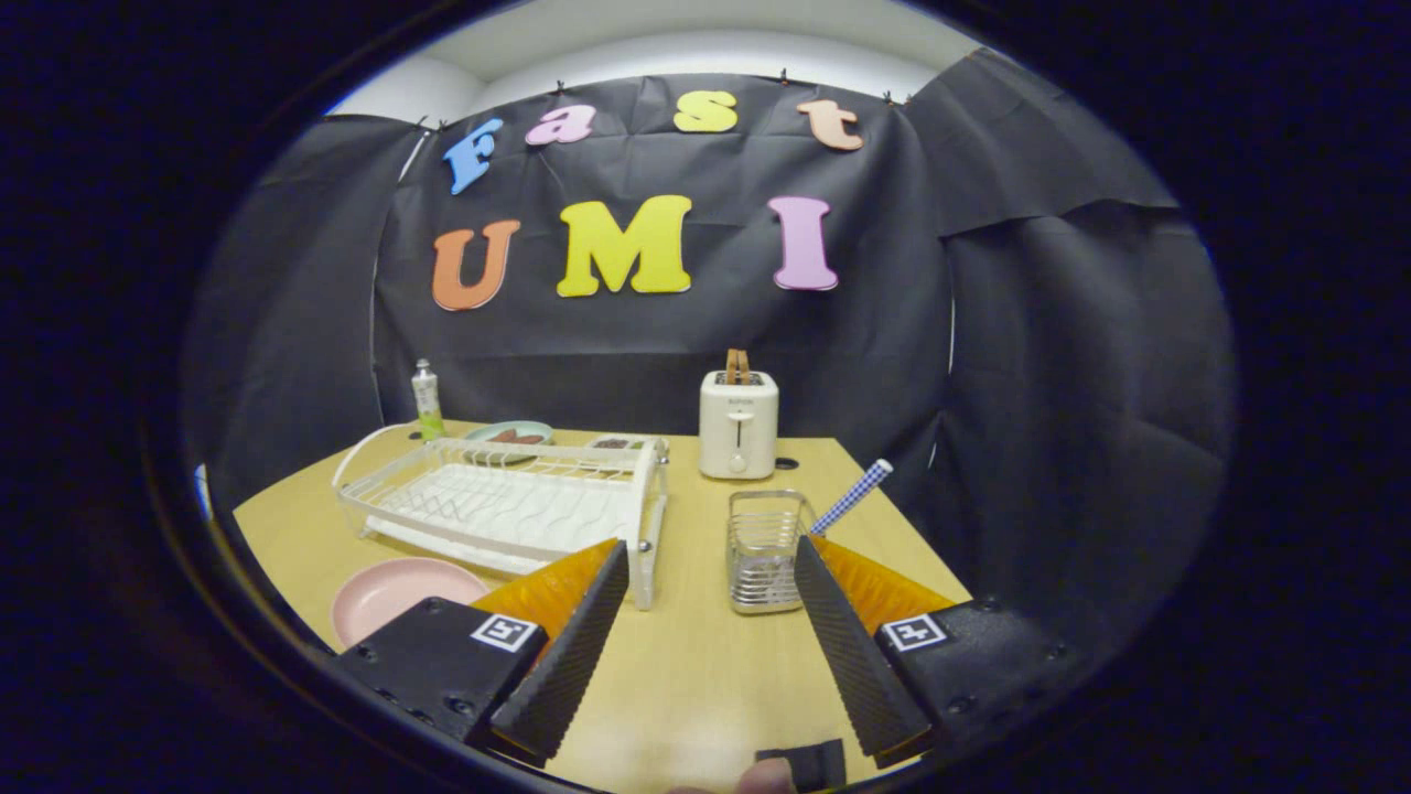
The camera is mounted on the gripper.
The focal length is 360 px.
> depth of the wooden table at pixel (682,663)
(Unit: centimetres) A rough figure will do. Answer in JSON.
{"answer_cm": 19}
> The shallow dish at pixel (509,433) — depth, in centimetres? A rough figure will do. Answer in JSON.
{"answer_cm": 68}
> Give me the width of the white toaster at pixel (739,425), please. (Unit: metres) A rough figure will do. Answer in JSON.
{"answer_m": 0.11}
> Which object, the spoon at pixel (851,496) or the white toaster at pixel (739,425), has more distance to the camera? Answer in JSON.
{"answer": "white toaster"}
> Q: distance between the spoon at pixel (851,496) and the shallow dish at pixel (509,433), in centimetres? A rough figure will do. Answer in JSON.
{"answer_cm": 71}
